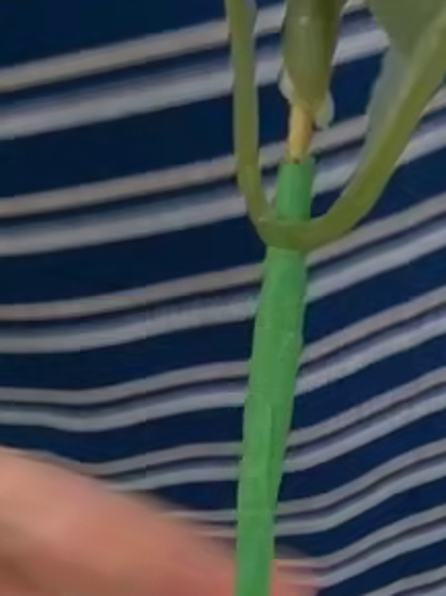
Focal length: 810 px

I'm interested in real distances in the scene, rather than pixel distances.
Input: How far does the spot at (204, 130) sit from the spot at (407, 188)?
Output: Just about 3.2 inches.
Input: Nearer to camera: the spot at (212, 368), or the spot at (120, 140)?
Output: The closer one is the spot at (120, 140).
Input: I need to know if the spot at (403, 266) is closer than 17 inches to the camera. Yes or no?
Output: yes
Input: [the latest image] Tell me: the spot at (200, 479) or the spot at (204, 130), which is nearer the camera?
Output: The spot at (204, 130) sits closer.
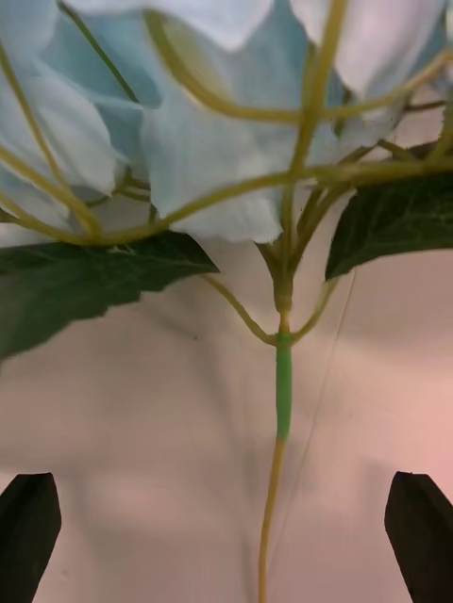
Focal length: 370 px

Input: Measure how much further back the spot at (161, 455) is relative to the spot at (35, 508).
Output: Something like 1.3 inches.
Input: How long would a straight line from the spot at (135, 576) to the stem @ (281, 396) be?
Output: Around 3.4 inches.
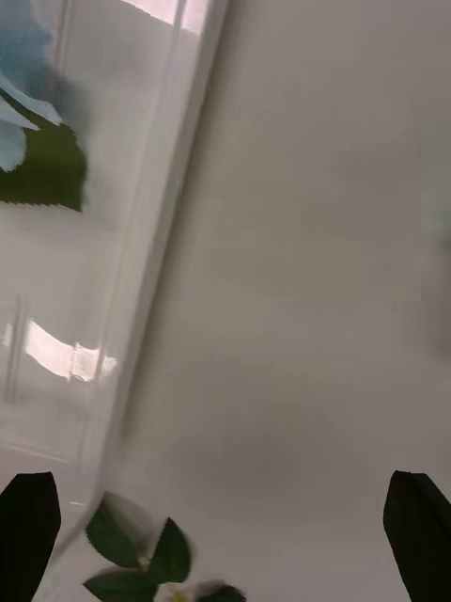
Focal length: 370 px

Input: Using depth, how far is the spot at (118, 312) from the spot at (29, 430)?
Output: Somewhere around 4.2 inches.
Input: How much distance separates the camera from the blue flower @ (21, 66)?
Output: I'd estimate 7.3 inches.
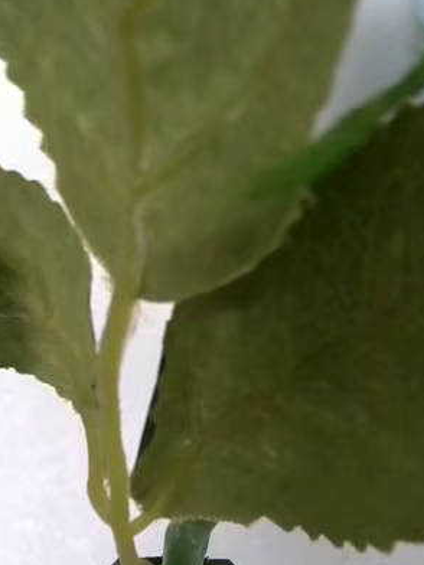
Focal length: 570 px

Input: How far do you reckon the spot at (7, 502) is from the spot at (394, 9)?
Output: It's about 8.2 inches.
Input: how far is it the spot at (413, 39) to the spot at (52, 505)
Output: Straight line: 7.7 inches.
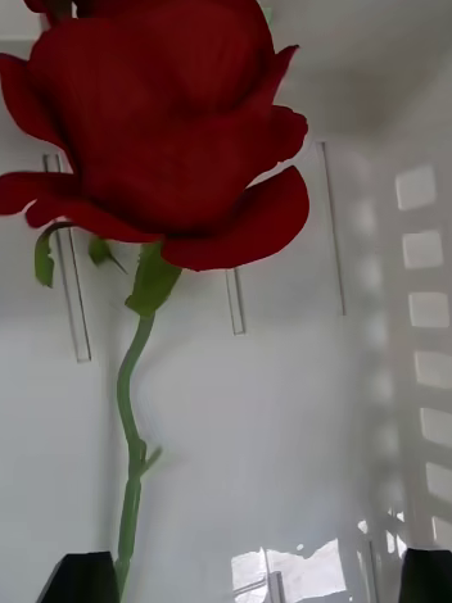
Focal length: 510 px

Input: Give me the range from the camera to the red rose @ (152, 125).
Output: The depth is 4.7 inches.
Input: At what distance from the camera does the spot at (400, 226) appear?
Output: The spot at (400, 226) sits about 8.6 inches away.
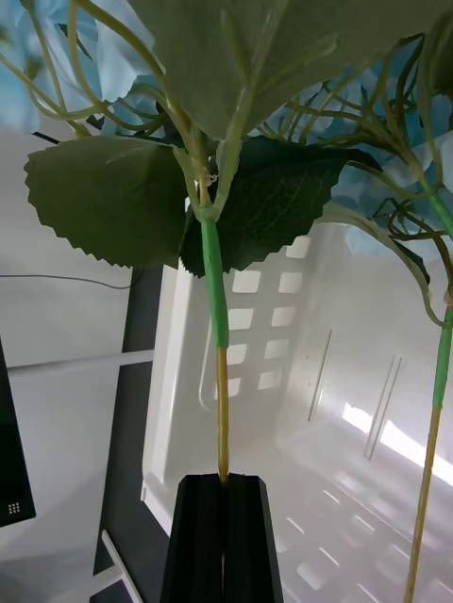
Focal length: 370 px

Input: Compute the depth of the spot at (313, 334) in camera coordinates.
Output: It's 11.0 inches away.
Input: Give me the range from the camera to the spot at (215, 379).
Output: Depth: 9.9 inches.
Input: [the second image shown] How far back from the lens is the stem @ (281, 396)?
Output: Its depth is about 4.9 inches.
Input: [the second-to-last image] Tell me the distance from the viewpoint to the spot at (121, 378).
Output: The spot at (121, 378) sits about 7.6 inches away.
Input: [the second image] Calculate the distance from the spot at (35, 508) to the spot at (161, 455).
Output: approx 1.7 inches
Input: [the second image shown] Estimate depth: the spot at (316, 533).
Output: 5.4 inches or so.
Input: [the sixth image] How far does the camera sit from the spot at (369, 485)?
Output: About 9.8 inches.
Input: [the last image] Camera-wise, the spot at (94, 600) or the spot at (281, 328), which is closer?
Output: It looks like the spot at (281, 328) is nearer.
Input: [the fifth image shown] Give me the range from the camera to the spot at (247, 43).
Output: 5.0 inches or so.
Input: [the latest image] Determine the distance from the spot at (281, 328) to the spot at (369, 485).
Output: Close to 4.8 inches.
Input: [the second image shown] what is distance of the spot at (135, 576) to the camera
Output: It's about 5.2 inches away.
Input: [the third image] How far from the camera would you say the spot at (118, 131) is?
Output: 7.8 inches from the camera.
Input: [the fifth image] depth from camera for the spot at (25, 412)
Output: Depth: 7.2 inches.
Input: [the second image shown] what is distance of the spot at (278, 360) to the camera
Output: Depth: 4.8 inches.
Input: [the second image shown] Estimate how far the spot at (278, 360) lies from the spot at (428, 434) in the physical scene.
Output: Close to 2.5 inches.
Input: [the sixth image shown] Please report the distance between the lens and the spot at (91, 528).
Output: Depth: 104.5 inches.
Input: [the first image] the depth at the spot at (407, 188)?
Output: Its depth is about 12.4 inches.
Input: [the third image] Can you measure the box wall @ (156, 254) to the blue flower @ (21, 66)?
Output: It's about 4.6 inches.
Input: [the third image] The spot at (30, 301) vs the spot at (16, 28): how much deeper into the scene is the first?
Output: by 1.6 inches
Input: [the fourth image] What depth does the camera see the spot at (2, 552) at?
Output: That's 7.6 inches.
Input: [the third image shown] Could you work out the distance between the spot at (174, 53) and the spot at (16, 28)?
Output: It comes to 3.1 inches.
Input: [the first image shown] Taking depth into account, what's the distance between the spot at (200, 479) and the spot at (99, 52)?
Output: I get 7.2 inches.
